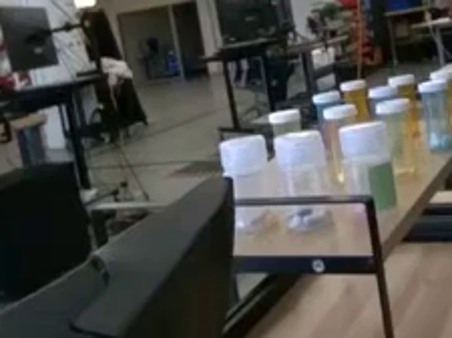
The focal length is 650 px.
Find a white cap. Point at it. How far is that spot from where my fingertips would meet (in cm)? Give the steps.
Where the fingertips would meet: at (373, 211), depth ≈ 11.0 cm
White cap: at (298, 145), depth ≈ 42.4 cm
Forward = object depth − fingertip depth = 42.4 − 11.0 = 31.4 cm
Right of the fingertips ≈ -2.0 cm
Down from the fingertips ≈ 1.2 cm
Total distance = √(forward² + right² + down²) = √(31.4² + (-2.0)² + 1.2²) = 31.5 cm
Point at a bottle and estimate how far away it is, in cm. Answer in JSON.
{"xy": [436, 141], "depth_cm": 59.1}
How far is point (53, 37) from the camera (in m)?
4.351
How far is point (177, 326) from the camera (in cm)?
7.2
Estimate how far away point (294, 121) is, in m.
0.540
